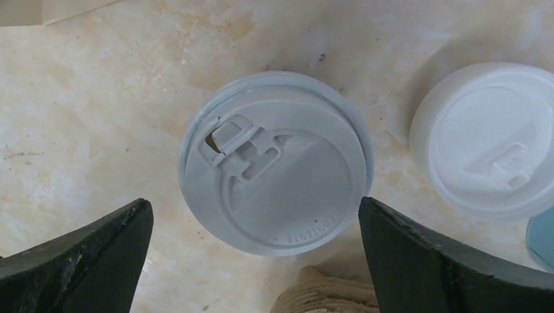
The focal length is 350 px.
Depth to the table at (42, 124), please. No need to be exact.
0.25 m
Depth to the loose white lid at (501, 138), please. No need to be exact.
0.22 m
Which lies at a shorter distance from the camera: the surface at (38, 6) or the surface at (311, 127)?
The surface at (311, 127)
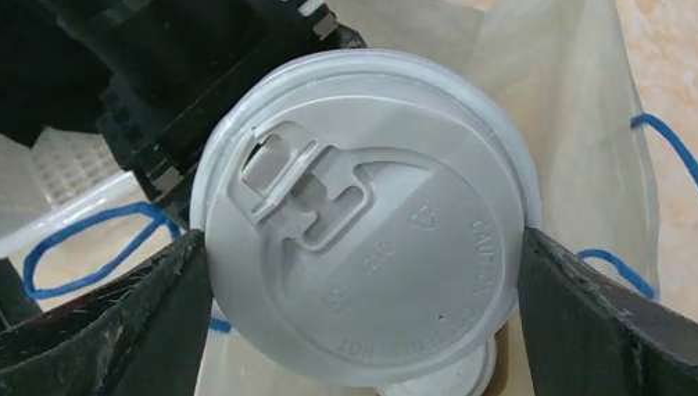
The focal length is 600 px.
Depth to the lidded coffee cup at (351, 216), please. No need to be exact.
0.14 m
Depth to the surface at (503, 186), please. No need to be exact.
0.14 m
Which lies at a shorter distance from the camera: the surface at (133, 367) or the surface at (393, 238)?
The surface at (133, 367)
